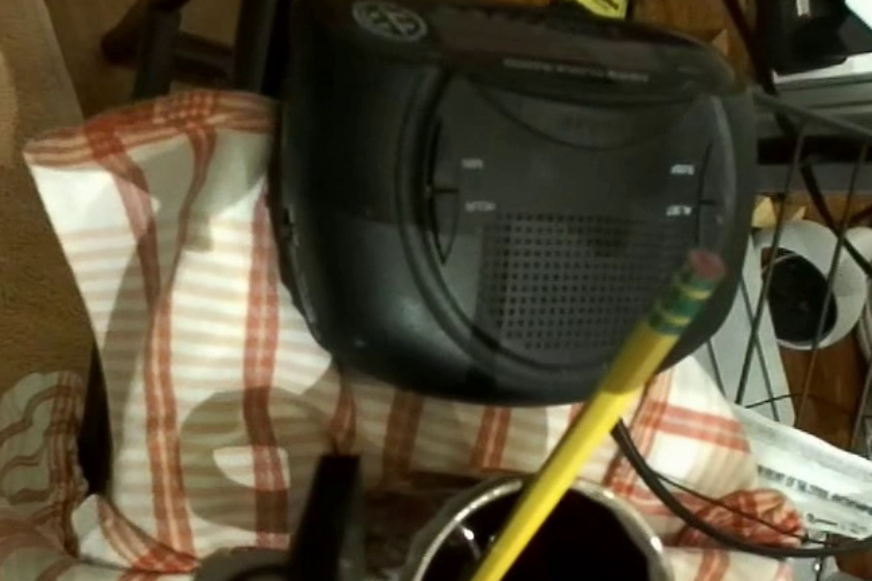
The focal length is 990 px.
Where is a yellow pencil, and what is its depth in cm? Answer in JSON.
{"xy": [649, 344], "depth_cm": 17.6}
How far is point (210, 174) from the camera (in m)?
0.25
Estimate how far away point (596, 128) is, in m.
0.24
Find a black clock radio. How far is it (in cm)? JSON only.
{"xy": [517, 156], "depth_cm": 23.7}
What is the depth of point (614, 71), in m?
0.26
